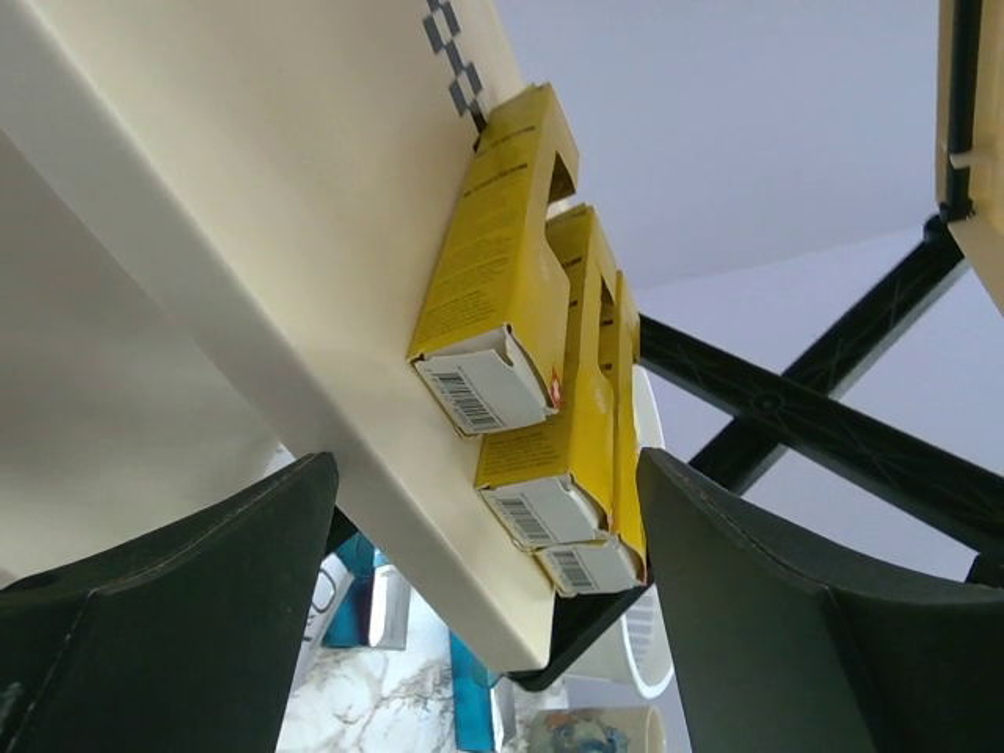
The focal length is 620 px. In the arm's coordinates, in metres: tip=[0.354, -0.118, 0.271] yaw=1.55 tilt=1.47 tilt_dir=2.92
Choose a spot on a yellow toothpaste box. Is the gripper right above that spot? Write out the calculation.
Yellow toothpaste box: at (487, 352)
Spot straight below the gripper: (416, 471)
Offset right in the picture ≈ -0.004 m
Offset up in the picture ≈ 0.028 m
Picture right, in the arm's axes = (cos(yaw), sin(yaw)) = (cos(1.55), sin(1.55)) = (0.021, 1.000)
Picture up, in the arm's axes = (-sin(yaw), cos(yaw)) = (-1.000, 0.021)
Move = offset right × picture right + offset up × picture up = -0.004 × (0.021, 1.000) + 0.028 × (-1.000, 0.021) = (-0.028, -0.003) m
Target = tip + move = (0.354, -0.118) + (-0.028, -0.003) = (0.326, -0.121) m
Distance to move = √((-0.028)² + (-0.003)²) = 0.028 m
Lined up (within 0.02 m)? 0.028 ≥ 0.02, so no
